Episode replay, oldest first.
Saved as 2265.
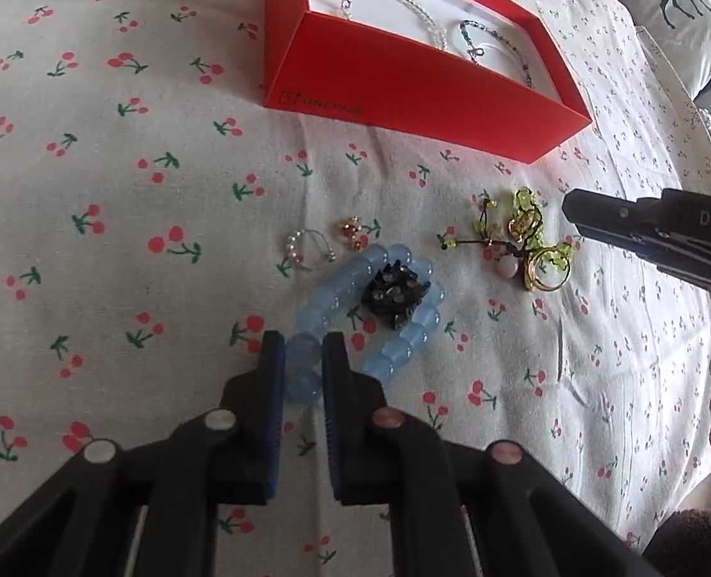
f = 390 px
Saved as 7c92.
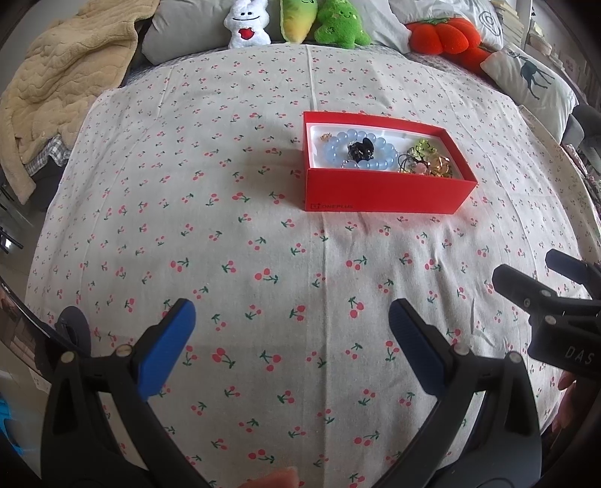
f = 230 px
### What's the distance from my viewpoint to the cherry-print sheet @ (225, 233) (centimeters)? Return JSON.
{"value_cm": 20.1}

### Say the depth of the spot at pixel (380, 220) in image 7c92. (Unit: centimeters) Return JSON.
{"value_cm": 21.2}

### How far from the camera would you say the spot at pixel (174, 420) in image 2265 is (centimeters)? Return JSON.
{"value_cm": 11.0}

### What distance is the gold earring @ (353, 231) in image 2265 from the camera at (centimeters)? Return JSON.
{"value_cm": 15.6}

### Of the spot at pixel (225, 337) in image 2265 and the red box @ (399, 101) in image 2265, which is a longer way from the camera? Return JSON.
{"value": "red box @ (399, 101) in image 2265"}

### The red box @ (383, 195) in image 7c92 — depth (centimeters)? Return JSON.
{"value_cm": 19.6}

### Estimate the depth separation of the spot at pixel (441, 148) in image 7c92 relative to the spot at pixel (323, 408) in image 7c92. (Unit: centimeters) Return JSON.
{"value_cm": 8.8}

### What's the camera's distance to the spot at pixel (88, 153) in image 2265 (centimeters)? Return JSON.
{"value_cm": 11.0}

